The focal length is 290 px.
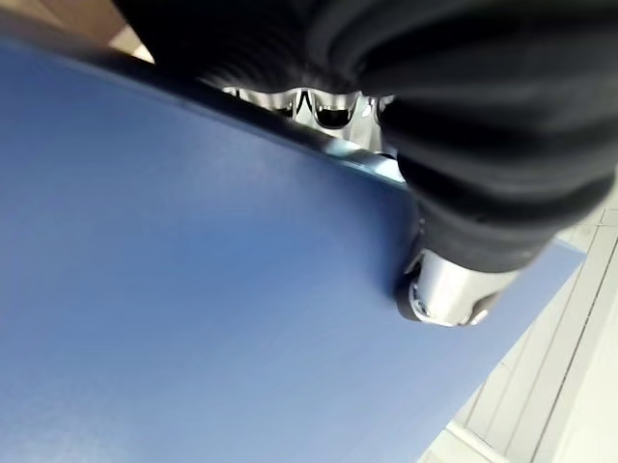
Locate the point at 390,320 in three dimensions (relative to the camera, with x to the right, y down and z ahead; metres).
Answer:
(0.029, 0.032, 0.118)

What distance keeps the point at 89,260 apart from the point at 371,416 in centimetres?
14.4

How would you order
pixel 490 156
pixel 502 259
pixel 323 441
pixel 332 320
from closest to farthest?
pixel 490 156
pixel 502 259
pixel 332 320
pixel 323 441

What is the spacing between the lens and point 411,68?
5.2 centimetres

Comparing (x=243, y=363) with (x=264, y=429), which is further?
(x=264, y=429)

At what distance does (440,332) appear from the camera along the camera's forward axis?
5.62 inches

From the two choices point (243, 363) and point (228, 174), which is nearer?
point (228, 174)

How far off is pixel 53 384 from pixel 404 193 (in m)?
0.108

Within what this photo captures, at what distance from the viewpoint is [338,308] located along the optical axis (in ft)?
0.333

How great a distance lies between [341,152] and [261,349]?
0.218 feet

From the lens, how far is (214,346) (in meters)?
0.087

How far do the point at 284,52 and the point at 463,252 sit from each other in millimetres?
65

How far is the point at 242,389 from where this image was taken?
101mm

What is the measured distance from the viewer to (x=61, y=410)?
75 millimetres

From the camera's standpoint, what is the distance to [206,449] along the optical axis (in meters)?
0.108

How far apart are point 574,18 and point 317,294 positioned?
0.081m

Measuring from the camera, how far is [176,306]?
77mm

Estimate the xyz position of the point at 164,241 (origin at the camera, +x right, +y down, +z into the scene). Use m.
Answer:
(-0.036, 0.000, 0.070)

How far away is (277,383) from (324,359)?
0.019 meters

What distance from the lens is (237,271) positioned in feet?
0.264

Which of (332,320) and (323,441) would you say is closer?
(332,320)

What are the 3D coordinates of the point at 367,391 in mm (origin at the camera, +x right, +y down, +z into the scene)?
(23, 71, 138)

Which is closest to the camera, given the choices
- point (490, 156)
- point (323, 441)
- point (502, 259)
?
point (490, 156)
